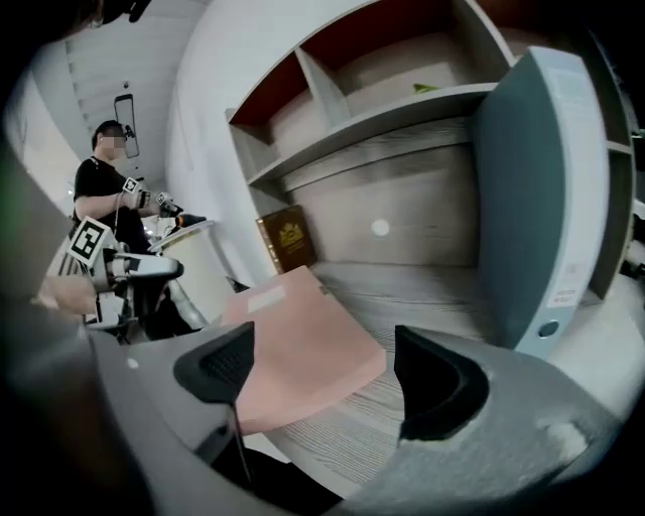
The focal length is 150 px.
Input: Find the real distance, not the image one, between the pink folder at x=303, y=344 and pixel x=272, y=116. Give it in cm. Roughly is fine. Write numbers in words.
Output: Sixty-three centimetres
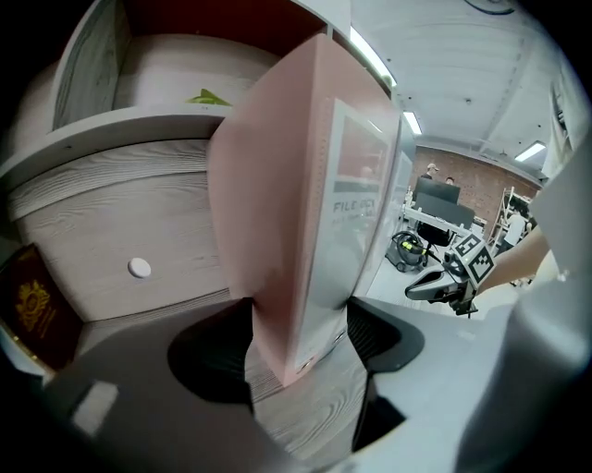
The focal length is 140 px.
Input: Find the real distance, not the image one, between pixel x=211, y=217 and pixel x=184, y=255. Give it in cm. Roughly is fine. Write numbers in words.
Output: Ten centimetres
